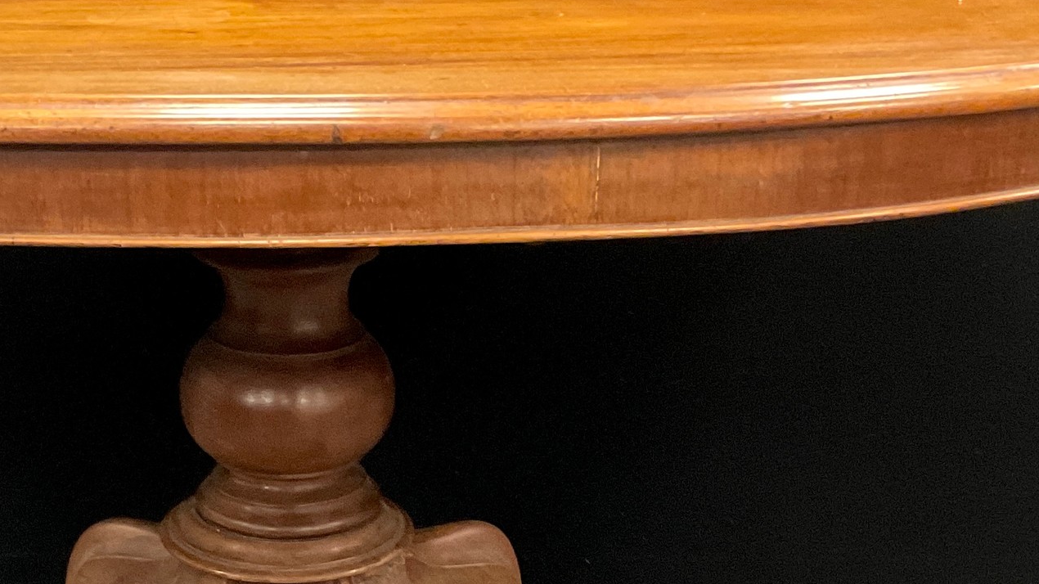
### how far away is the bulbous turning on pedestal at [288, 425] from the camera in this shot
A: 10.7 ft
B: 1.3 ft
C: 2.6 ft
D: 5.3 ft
D

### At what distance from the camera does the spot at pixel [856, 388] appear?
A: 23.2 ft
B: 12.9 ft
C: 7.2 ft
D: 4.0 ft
C

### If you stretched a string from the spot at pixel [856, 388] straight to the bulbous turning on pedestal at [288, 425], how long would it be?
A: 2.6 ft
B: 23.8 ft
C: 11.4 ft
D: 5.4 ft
A

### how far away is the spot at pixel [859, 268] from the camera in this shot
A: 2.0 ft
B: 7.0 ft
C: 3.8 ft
B

